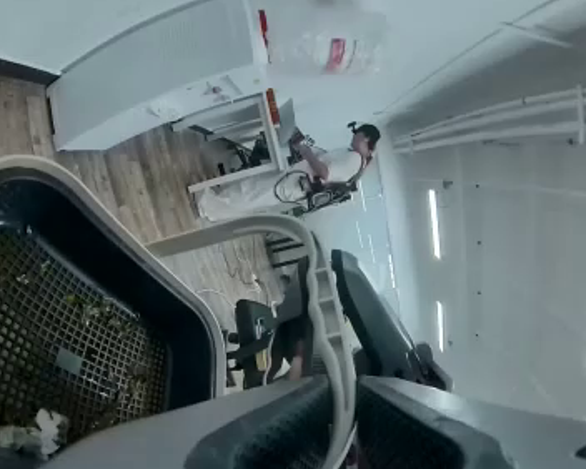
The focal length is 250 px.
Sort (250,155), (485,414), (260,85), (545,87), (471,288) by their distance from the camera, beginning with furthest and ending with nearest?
1. (471,288)
2. (250,155)
3. (545,87)
4. (260,85)
5. (485,414)

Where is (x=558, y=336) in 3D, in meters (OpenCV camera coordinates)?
(3.204, 1.202, 1.895)

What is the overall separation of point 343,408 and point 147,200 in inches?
61.23

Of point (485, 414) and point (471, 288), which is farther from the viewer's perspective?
point (471, 288)

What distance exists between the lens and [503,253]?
2864mm

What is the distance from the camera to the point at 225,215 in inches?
78.62

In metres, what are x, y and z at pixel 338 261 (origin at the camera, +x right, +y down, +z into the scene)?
(0.027, 0.016, 0.145)

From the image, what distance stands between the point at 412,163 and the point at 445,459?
4584mm

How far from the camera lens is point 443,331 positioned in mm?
4024

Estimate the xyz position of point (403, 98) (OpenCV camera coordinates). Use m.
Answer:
(1.155, -1.521, 2.444)

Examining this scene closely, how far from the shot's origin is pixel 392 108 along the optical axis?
2899 mm

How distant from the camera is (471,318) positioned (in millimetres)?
3864

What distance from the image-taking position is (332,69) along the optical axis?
2.757 feet

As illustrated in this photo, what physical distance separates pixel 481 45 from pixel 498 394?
17.251 feet

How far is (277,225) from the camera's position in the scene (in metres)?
0.144

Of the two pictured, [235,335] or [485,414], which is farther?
[235,335]

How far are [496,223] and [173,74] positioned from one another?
395.1 centimetres

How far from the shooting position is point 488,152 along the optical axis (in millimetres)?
2727

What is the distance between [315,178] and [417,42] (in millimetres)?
1085

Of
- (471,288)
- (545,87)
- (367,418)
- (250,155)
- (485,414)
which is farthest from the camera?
(471,288)

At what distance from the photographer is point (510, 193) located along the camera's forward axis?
254.5 cm

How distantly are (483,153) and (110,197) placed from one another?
3.968 metres

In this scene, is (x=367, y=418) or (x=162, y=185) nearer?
(x=367, y=418)
